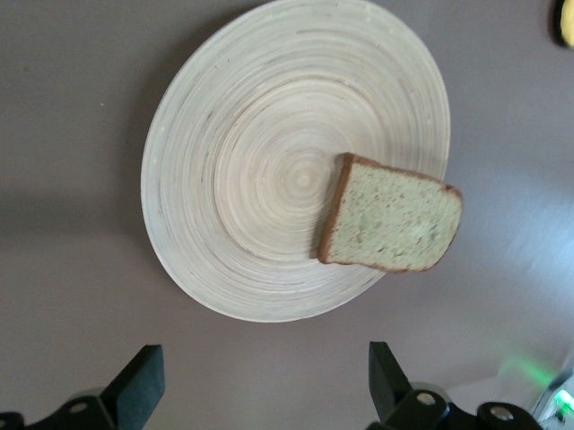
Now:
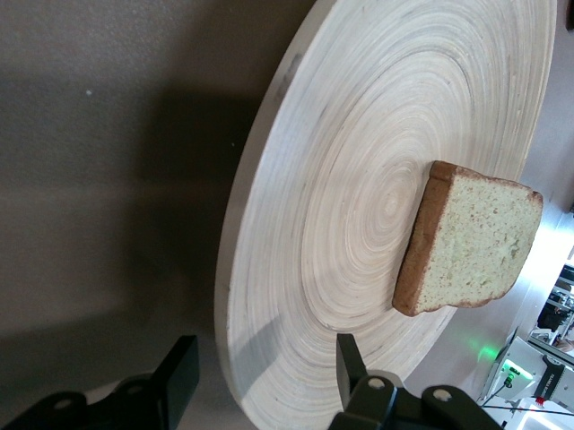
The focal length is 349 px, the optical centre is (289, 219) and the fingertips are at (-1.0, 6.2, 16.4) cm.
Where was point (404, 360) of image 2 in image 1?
[326, 299]
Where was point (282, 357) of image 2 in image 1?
[201, 254]
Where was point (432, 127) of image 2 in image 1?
[336, 128]
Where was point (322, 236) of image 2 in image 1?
[231, 189]
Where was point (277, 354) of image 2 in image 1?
[196, 250]
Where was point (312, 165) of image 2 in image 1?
[211, 142]
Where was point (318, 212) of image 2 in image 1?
[227, 171]
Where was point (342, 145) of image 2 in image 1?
[239, 134]
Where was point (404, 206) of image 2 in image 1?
[318, 182]
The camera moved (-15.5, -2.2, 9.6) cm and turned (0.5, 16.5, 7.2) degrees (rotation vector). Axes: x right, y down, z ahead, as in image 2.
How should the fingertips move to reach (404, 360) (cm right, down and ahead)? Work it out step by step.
In image 1: (326, 299)
Lens distortion: small
Without the rotation = (326, 299) rotated by (-0.5, -16.5, -7.2) degrees = (235, 304)
Shift in x = 235 - 404 = -169 px
Pixels from centre = 235 - 289 = -54 px
Depth = (focal length · move right - pixels from centre · move ahead) / shift = (349 · (-15.5) - (-54) · 9.6) / (-169) = (-5409.5 - (-518.4)) / (-169) = -4891.1 / (-169) = 28.9 cm
Right of the camera ≈ 9.6 cm
Down from the camera ≈ 11.9 cm
Offset = (right, down, depth) - fingertips = (9.6, 11.9, 28.9) - (-1.0, 6.2, 16.4) = (10.6, 5.7, 12.5) cm
Between the fingers? no
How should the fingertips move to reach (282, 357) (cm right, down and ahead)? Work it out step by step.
In image 1: (201, 254)
Lens distortion: small
Without the rotation = (201, 254) rotated by (-0.5, -16.5, -7.2) degrees = (89, 281)
Shift in x = 89 - 282 = -193 px
Pixels from centre = 89 - 289 = -200 px
Depth = (focal length · move right - pixels from centre · move ahead) / shift = (349 · (-15.5) - (-200) · 9.6) / (-193) = (-5409.5 - (-1920)) / (-193) = -3489.5 / (-193) = 18.1 cm
Right of the camera = (x - centre x) · depth / focal length = (282 - 289) · 18.1 / 349 = -0.4 cm
Down from the camera = (y - centre y) · depth / focal length = (357 - 219) · 18.1 / 349 = 7.2 cm
Offset = (right, down, depth) - fingertips = (-0.4, 7.2, 18.1) - (-1.0, 6.2, 16.4) = (0.6, 1.0, 1.7) cm
Between the fingers? no
